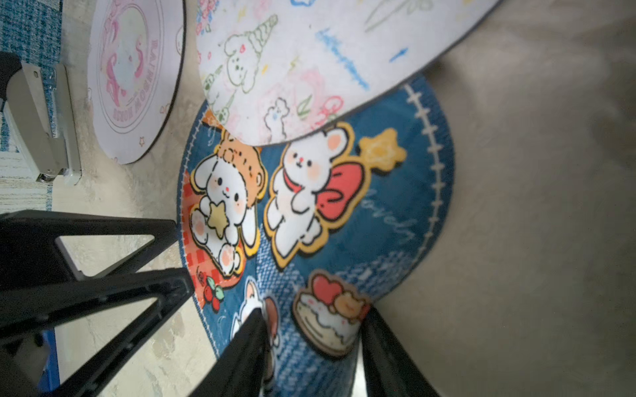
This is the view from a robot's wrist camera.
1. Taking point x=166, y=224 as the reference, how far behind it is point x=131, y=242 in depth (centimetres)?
Approximately 4.1 centimetres.
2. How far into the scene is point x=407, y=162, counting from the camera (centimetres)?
Approximately 8.5 centimetres.
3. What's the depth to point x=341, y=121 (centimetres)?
Approximately 9.3 centimetres.
